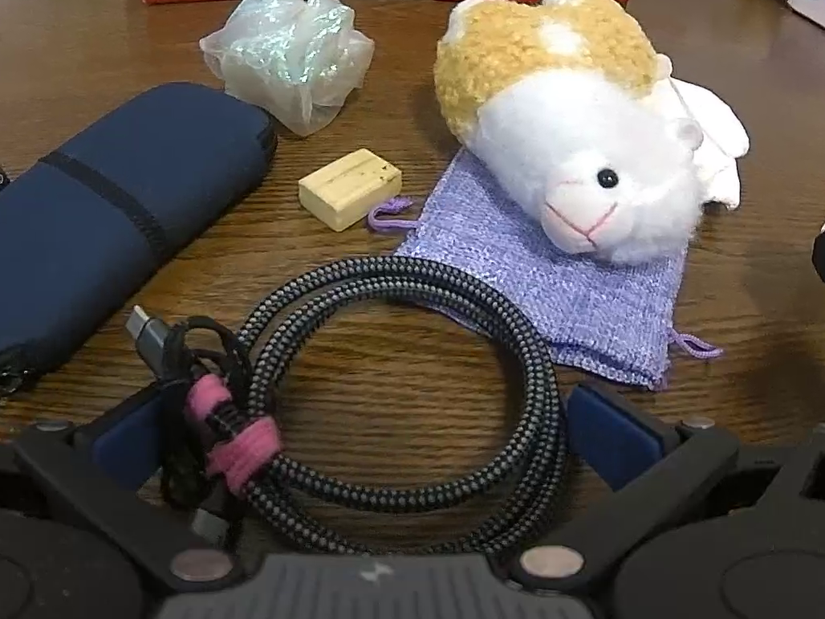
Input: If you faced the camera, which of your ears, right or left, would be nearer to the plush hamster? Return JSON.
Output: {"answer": "left"}
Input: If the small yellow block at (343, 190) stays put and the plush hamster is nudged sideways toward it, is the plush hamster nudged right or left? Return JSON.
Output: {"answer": "left"}
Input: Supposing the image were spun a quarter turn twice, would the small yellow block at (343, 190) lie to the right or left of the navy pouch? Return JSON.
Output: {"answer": "left"}
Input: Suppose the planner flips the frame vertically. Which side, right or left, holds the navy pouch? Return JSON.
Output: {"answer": "left"}
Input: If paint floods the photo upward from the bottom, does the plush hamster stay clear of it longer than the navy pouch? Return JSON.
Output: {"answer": "yes"}
